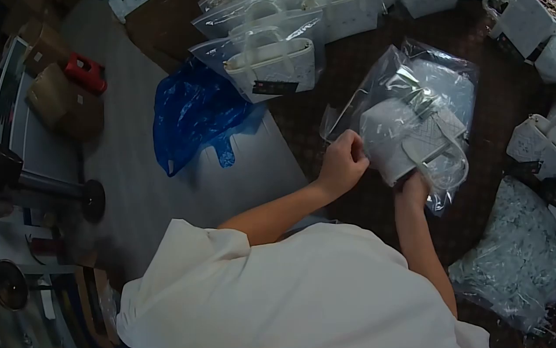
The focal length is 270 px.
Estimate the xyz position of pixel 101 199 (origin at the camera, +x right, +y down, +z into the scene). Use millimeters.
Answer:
(-1322, 215, 1677)

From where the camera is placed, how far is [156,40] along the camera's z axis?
3.947 feet

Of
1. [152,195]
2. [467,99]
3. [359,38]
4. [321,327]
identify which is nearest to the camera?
[321,327]

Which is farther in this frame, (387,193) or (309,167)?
(309,167)

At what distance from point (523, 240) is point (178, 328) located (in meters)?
0.678

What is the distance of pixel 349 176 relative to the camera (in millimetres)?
431

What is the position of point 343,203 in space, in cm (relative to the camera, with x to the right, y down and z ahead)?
(15.7, 7.3, 63.9)

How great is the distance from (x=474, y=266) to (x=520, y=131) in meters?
0.334

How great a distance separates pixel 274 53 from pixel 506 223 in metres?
0.670

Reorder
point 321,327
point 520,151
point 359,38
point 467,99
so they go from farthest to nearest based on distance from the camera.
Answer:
point 359,38 → point 467,99 → point 520,151 → point 321,327

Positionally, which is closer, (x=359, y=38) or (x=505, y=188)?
(x=505, y=188)

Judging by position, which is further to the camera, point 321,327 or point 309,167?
point 309,167

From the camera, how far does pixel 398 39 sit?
0.650 m

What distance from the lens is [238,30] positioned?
59.0cm

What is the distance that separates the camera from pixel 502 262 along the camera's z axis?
1.394 feet

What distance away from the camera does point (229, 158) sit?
5.024 feet

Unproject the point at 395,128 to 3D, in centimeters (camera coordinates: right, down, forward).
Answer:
(20.5, -7.9, 43.4)

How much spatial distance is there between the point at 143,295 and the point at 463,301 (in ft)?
2.147

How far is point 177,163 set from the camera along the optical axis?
148.1 cm

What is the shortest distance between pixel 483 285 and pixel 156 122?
1.655 m

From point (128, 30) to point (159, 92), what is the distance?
44.7 cm

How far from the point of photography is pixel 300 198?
0.434 m

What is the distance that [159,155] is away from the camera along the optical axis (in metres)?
1.457
